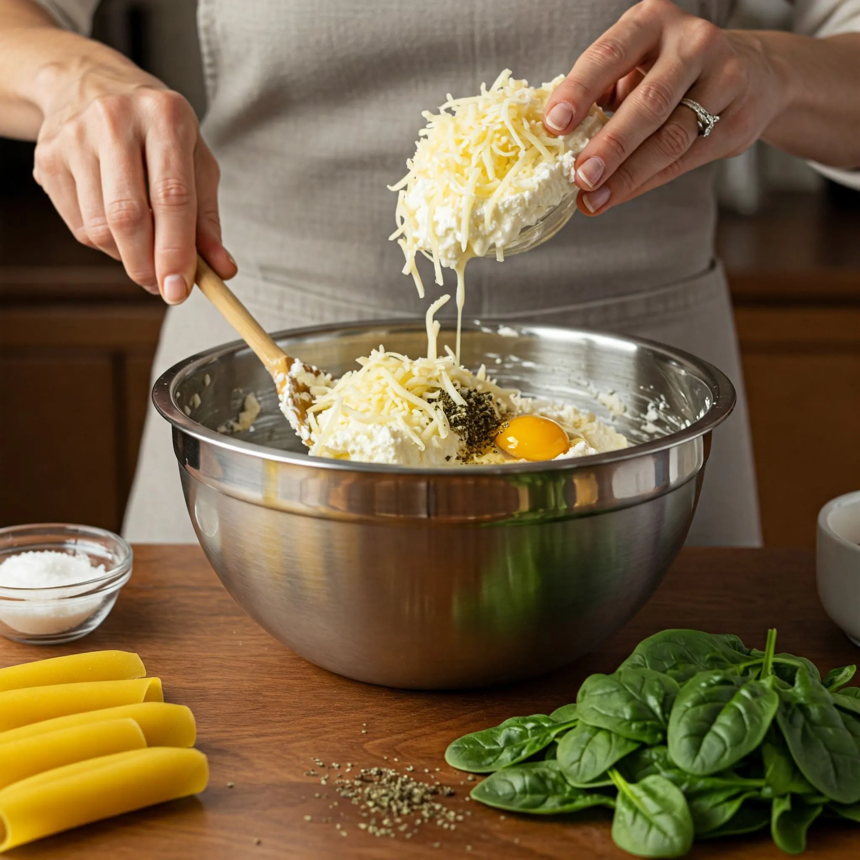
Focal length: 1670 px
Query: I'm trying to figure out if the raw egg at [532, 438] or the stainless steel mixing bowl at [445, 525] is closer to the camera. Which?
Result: stainless steel mixing bowl
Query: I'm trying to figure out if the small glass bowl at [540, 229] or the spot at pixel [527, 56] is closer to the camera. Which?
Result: small glass bowl at [540, 229]
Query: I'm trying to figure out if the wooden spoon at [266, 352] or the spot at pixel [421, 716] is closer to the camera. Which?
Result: spot at pixel [421, 716]
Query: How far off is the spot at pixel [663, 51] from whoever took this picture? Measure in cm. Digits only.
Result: 81.6
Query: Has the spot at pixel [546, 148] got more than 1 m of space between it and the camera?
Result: no
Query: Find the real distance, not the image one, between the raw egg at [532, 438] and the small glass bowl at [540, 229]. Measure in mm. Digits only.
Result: 105
